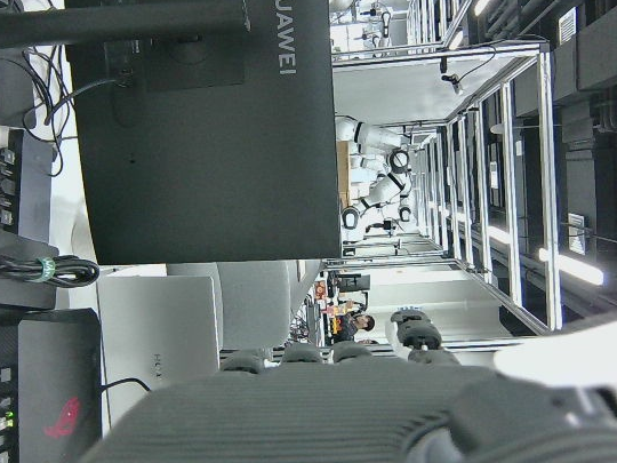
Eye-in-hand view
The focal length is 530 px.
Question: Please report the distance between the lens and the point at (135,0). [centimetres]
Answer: Its depth is about 63.2 cm.

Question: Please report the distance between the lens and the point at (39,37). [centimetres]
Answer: Its depth is about 55.0 cm.

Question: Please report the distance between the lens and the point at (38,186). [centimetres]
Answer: Its depth is about 69.4 cm.

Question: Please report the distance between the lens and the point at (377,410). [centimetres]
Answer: Its depth is about 9.6 cm.

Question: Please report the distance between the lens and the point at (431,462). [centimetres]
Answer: Its depth is about 8.3 cm.

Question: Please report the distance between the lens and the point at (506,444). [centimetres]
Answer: Its depth is about 6.8 cm.

